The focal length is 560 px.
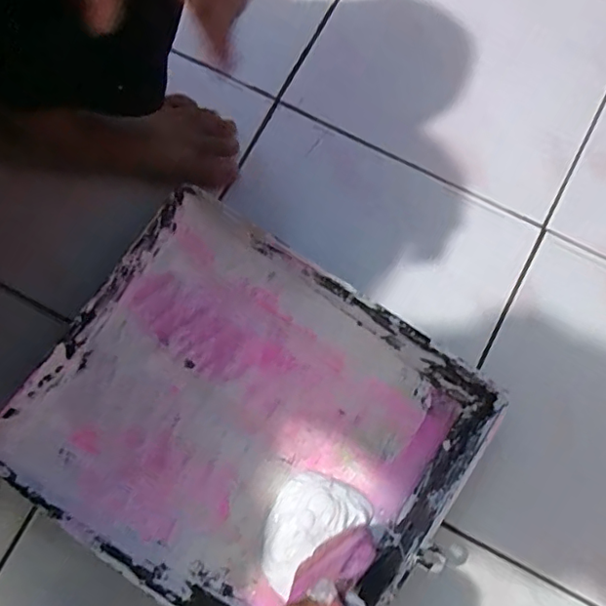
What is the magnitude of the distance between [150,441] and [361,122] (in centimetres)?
38.1

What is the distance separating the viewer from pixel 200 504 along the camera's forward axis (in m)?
0.481

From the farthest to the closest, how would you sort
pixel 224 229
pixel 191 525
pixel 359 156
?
1. pixel 359 156
2. pixel 224 229
3. pixel 191 525

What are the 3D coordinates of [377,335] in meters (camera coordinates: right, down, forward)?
(0.067, 0.030, 0.511)

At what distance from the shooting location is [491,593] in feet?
1.586

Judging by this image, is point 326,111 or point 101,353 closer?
point 101,353

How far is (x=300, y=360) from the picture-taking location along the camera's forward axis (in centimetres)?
50.9

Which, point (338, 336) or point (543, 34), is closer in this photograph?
point (338, 336)

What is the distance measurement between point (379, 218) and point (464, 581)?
0.355 meters

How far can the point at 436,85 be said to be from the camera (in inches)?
23.65

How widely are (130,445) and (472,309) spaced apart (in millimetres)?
352

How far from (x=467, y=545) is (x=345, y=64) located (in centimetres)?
50.0

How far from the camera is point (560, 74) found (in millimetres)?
627

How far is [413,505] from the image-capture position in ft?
1.578

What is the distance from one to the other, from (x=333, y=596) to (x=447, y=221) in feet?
1.273

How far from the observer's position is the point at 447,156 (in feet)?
1.900

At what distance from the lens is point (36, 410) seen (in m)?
0.479

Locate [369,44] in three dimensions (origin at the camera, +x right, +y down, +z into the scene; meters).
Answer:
(0.072, -0.278, 0.623)

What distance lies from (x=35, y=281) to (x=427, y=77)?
1.485 feet

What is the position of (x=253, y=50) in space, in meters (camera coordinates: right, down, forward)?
(-0.052, -0.265, 0.608)

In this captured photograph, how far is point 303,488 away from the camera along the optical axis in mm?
486

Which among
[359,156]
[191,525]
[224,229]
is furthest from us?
[359,156]

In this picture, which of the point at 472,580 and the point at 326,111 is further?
the point at 326,111
